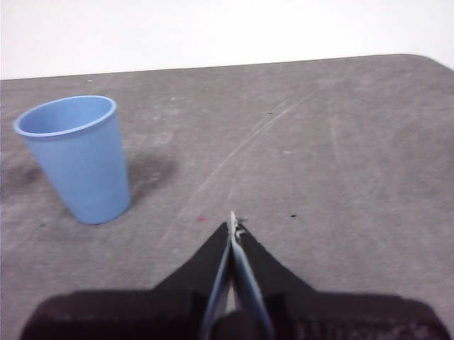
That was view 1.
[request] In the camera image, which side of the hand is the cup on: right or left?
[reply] left
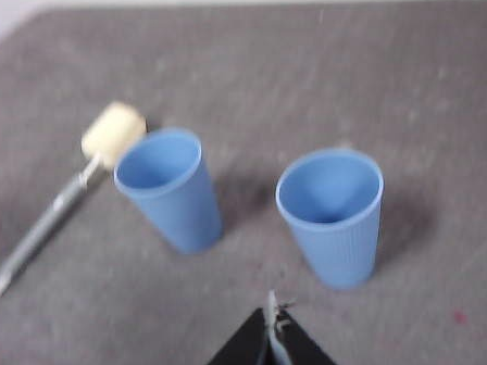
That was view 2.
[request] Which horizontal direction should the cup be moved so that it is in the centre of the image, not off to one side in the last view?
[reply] left
